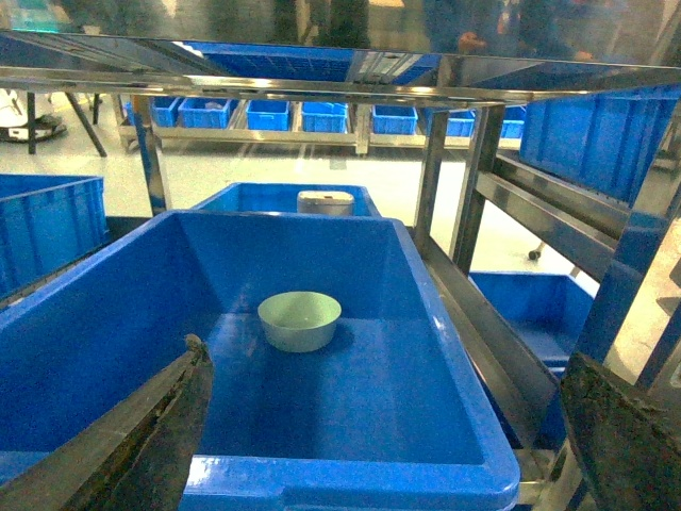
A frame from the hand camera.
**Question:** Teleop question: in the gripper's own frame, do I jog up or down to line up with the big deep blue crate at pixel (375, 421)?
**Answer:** The gripper should go down.

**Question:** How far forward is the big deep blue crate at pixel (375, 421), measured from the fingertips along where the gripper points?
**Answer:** Close to 248 mm.

